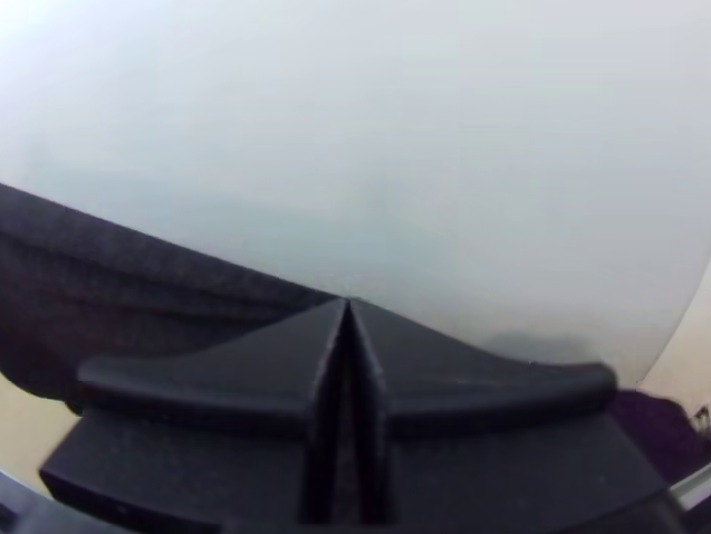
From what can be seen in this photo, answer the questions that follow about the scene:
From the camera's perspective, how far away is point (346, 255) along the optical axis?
536 millimetres

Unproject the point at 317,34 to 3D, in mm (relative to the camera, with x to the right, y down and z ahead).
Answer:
(-42, -253, 363)

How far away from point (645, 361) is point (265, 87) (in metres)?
0.96

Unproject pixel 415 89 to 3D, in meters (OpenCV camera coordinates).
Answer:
(0.070, -0.199, 0.398)

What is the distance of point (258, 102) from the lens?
0.41 m

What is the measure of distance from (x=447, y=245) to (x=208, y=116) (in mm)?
360

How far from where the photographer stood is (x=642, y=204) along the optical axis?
467mm

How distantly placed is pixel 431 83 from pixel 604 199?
1.014 ft

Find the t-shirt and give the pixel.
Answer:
(95, 276)

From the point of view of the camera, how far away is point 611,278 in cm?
55.2

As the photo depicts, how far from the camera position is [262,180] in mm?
474

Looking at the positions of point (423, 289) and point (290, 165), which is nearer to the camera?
point (290, 165)

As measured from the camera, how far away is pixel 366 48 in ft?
1.22

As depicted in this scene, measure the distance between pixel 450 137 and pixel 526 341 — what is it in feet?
1.33

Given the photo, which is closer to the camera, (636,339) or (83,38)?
(83,38)

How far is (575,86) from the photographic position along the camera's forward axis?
37.7cm

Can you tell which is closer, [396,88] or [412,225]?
[396,88]

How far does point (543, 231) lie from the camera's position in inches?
19.75
